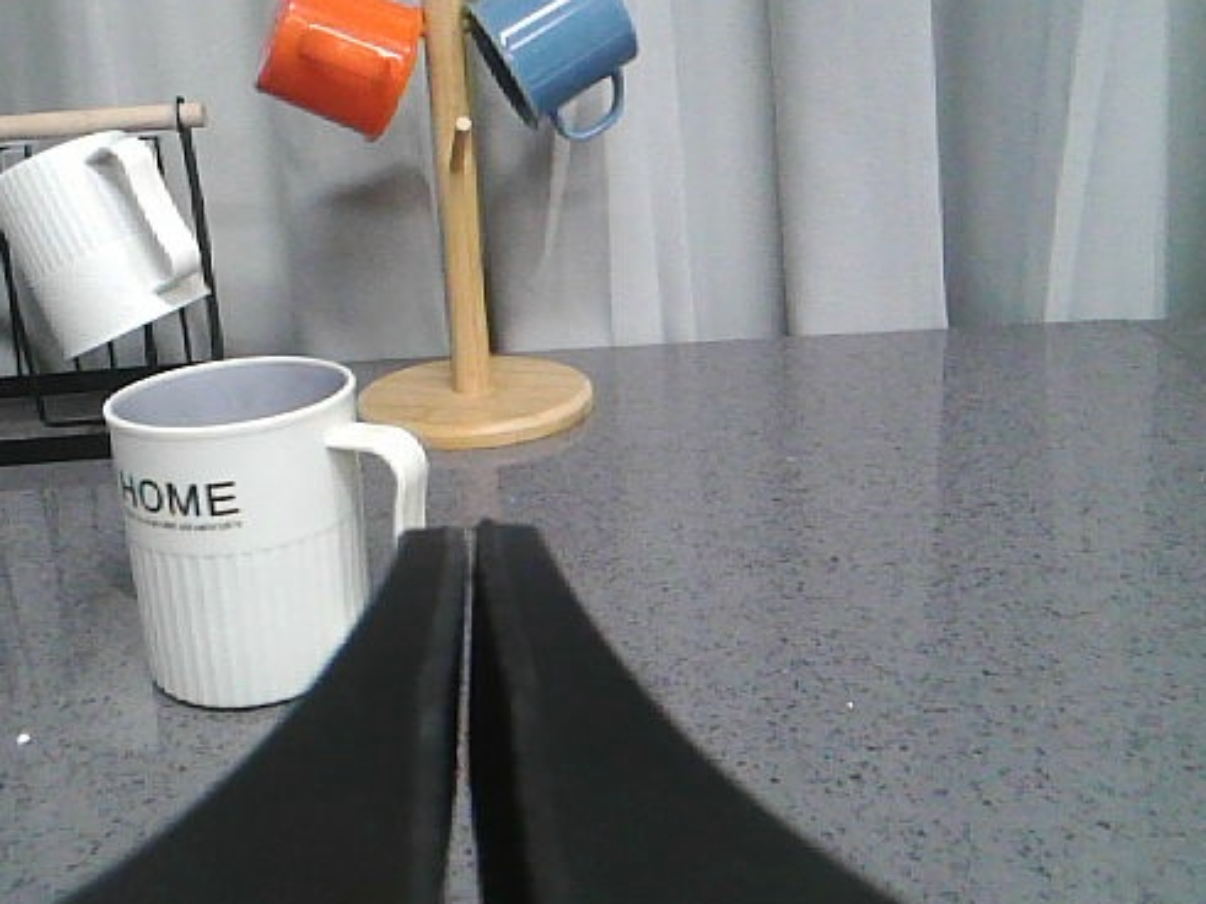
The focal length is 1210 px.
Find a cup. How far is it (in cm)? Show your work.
Position in the image: (246, 526)
Edges: (130, 553), (425, 501)
Size in the image = √((425 − 130)² + (553 − 501)²) = 300 px
Actual size ≈ 9.6 cm
Distance from the camera = focal length × actual size / size in the image = 1210 × 9.6 / 300 = 38.7 cm
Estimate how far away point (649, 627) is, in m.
0.427
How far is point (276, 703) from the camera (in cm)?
39.7
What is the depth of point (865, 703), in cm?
37.3
